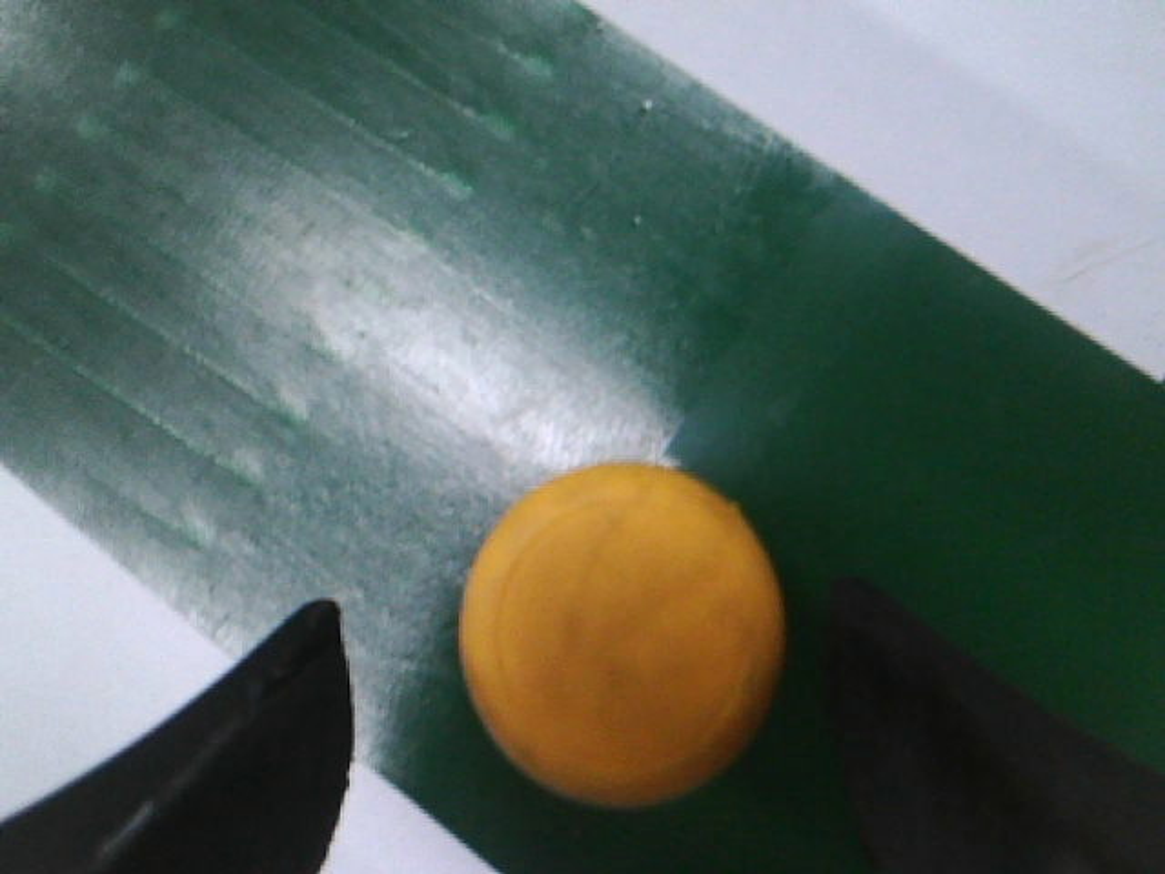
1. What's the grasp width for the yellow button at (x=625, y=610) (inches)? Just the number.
1.9
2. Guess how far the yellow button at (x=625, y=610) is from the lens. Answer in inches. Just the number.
5.0
